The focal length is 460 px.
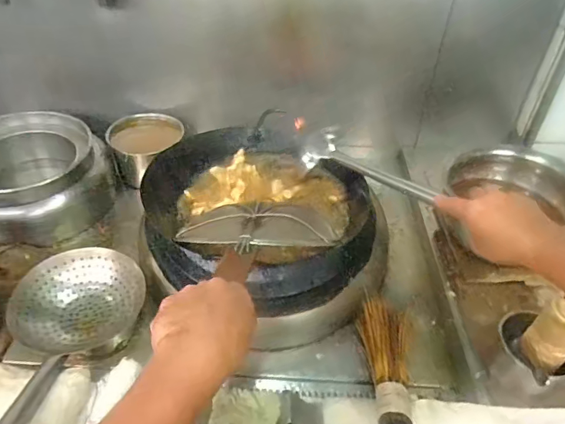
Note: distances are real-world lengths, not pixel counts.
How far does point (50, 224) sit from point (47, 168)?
17.0 cm

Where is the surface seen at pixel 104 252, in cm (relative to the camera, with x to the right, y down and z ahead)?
(-35.2, 8.0, 90.8)

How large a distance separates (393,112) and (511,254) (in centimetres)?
76.6

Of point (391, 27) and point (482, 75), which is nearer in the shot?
point (391, 27)

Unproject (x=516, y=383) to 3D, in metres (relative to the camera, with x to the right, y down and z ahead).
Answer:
(0.373, 0.273, 0.736)

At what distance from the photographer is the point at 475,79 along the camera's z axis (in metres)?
1.281

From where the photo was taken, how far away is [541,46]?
3.578 ft

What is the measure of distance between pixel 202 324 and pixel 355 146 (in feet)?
3.171

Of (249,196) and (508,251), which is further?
(249,196)

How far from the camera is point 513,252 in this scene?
0.507 m

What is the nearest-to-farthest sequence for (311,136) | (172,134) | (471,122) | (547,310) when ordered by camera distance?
(547,310) → (311,136) → (172,134) → (471,122)

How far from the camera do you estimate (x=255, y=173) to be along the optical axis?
0.961m

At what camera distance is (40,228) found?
3.381 ft

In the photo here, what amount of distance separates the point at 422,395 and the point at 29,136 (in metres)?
1.017

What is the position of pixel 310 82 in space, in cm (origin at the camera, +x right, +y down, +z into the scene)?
(7.2, -33.6, 119.0)

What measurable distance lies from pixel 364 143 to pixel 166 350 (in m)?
0.996

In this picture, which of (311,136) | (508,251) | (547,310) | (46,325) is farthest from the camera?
(311,136)

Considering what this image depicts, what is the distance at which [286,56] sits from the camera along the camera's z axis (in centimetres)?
115.8

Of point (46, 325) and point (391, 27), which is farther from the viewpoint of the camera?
point (391, 27)

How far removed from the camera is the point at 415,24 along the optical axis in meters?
1.071

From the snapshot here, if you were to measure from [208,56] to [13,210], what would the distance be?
579 millimetres

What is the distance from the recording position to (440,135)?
1411mm

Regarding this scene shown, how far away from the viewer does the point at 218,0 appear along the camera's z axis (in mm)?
1072
